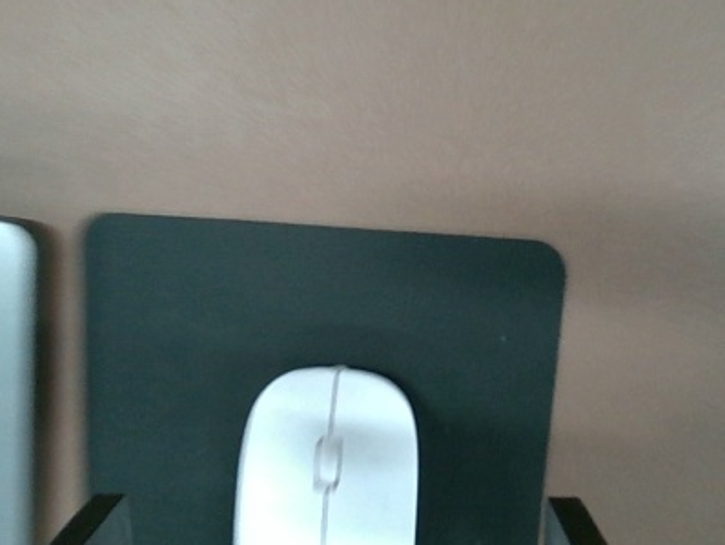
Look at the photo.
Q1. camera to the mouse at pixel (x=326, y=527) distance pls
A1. Around 22.1 cm.

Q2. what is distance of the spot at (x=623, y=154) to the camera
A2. Around 21.4 cm.

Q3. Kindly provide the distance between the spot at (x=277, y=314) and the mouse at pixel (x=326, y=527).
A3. 6.9 cm or so.

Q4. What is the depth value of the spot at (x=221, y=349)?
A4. That's 23.5 cm.

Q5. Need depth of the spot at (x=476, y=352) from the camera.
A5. It's 22.7 cm away.

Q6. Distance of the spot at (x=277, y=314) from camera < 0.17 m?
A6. no

